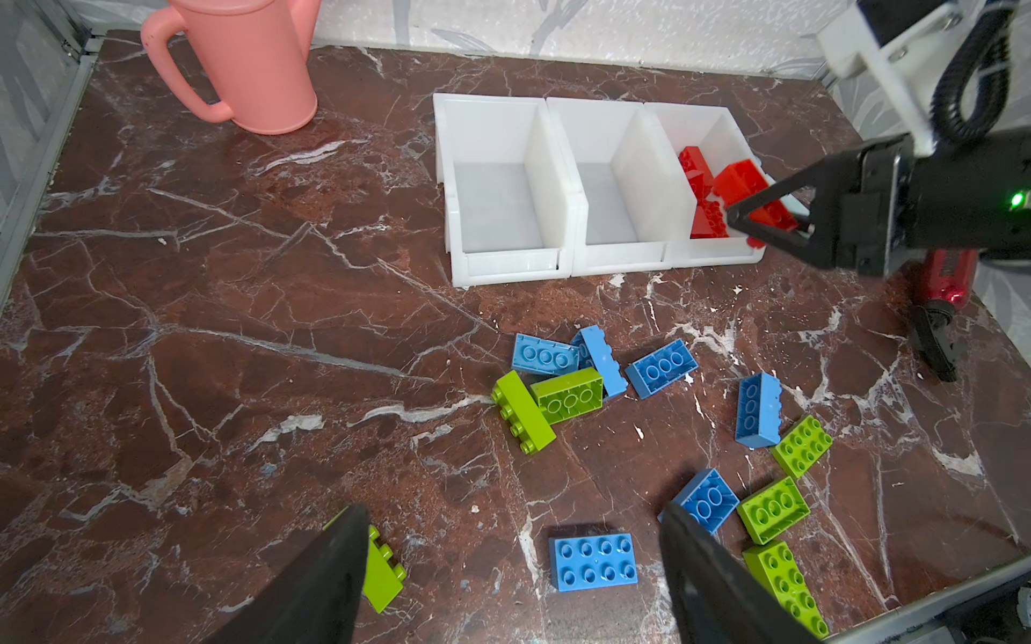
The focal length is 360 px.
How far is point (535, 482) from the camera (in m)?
0.311
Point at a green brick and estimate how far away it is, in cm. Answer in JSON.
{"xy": [775, 508], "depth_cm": 33.1}
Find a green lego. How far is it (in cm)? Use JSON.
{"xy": [521, 412], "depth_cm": 30.1}
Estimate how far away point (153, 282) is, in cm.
31.9
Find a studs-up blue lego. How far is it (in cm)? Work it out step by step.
Location: (592, 562)
Edge pixels: (551, 565), (634, 559)
Apparent size = √((634 − 551)² + (565 − 559)²) = 83 px
True size ≈ 6.7 cm
Distance from the camera = focal length × true size ÷ apparent size = 360 × 6.7 ÷ 83 = 29.1 cm
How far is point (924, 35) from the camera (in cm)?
18.8
